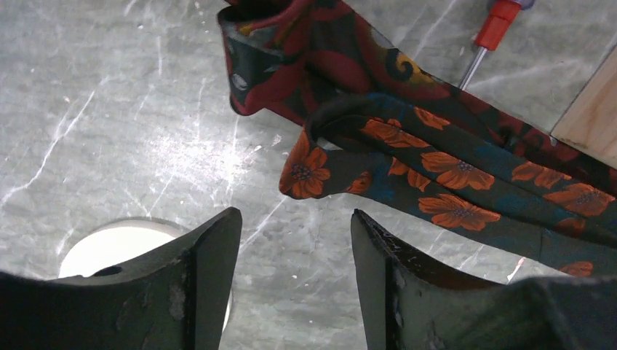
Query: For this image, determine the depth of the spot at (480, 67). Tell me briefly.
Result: 17.6 centimetres from the camera.
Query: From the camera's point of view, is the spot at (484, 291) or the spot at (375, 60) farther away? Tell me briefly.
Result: The spot at (375, 60), I'd say.
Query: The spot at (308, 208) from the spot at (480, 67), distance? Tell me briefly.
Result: Roughly 13.2 centimetres in a straight line.
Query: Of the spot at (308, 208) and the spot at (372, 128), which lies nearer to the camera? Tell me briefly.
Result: The spot at (372, 128), I think.
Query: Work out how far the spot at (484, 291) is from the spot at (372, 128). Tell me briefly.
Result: roughly 13.7 centimetres
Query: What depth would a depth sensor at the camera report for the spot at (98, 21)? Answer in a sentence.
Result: I'd say 16.8 centimetres.
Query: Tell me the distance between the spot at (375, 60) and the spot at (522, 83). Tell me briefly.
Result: Just about 9.2 centimetres.
